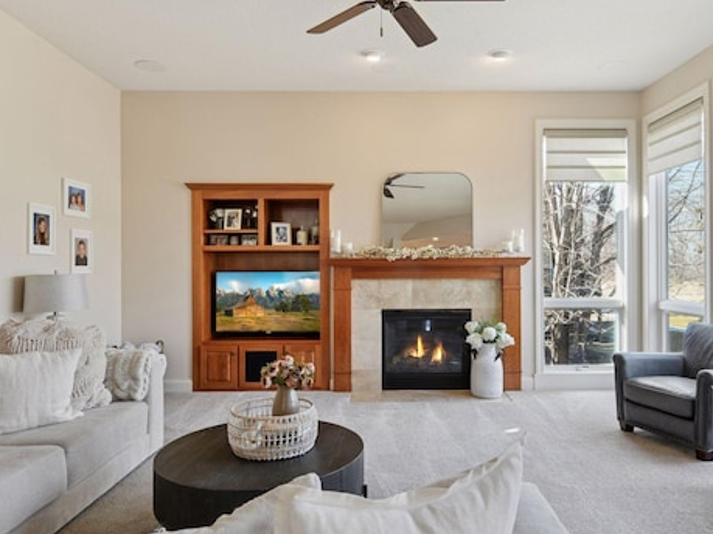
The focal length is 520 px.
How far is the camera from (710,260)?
4.10 meters

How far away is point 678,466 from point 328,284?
11.4 feet

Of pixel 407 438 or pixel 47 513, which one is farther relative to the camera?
pixel 407 438

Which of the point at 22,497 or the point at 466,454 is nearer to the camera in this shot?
the point at 22,497

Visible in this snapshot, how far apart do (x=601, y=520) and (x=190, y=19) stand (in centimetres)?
423

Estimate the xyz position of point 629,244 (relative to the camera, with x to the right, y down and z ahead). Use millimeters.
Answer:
(2899, -238, 5274)

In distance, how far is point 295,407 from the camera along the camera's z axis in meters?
2.53

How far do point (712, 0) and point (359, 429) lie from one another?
13.3ft

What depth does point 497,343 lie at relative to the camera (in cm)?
504

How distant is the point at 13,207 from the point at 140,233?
162 cm

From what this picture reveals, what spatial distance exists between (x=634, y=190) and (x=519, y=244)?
4.51 ft

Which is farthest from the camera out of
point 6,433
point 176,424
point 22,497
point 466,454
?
point 176,424

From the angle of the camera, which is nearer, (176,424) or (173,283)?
(176,424)

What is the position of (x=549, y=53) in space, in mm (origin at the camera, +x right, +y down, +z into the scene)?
(1662, -1836, 4343)

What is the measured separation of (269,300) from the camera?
555 centimetres

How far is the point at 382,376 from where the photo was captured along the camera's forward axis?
17.8ft

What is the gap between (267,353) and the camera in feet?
17.9

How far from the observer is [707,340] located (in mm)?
3781

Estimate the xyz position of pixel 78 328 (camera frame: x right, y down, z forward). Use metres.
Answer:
(-1.75, 0.39, 3.37)

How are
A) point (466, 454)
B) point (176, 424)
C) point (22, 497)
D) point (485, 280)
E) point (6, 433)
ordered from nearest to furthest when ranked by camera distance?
point (22, 497) < point (6, 433) < point (466, 454) < point (176, 424) < point (485, 280)

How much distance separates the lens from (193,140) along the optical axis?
5.56 meters

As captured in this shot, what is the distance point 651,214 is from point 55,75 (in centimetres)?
569

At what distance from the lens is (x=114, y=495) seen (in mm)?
3006
